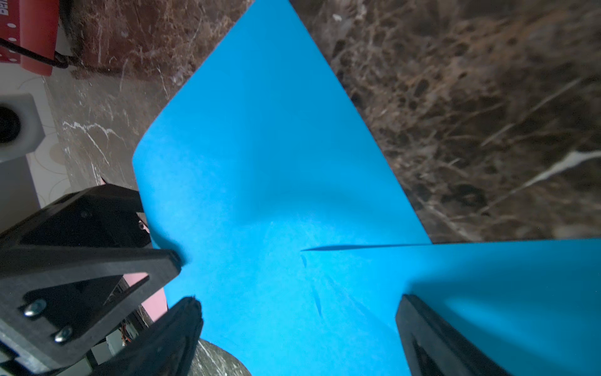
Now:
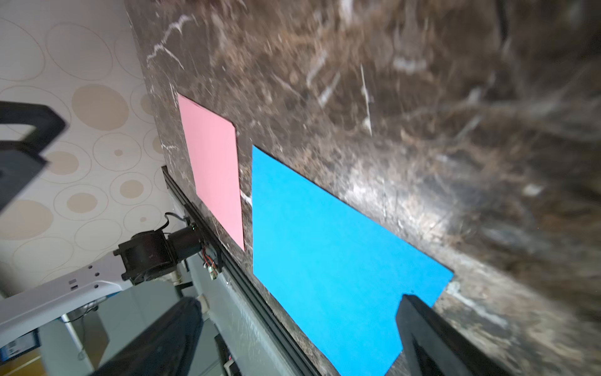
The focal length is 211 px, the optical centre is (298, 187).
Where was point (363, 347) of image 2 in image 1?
out of view
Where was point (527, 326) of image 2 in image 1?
out of view
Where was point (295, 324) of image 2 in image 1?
out of view
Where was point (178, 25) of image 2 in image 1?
[106, 130]
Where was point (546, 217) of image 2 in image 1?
out of view
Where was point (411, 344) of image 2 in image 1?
on the gripper
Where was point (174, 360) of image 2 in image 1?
on the gripper
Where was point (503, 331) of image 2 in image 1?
out of view
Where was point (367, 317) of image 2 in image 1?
out of view
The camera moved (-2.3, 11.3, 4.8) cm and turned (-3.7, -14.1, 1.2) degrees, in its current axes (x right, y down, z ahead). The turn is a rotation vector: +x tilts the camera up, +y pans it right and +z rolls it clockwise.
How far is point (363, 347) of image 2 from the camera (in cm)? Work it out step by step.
Match in image 1: out of view, so can't triangulate
Depth by eye ≈ 18.0 cm
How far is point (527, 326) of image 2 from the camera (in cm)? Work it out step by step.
Match in image 1: out of view, so can't triangulate
Depth by eye ≈ 9.3 cm
